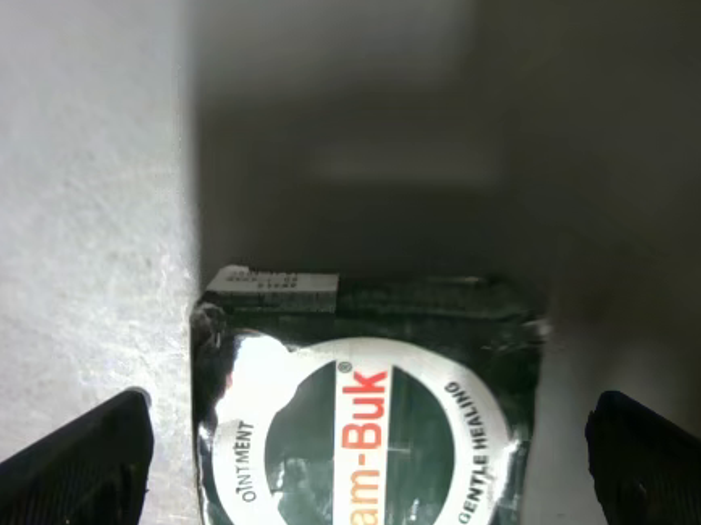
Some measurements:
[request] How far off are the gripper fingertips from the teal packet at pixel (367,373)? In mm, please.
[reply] 12 mm
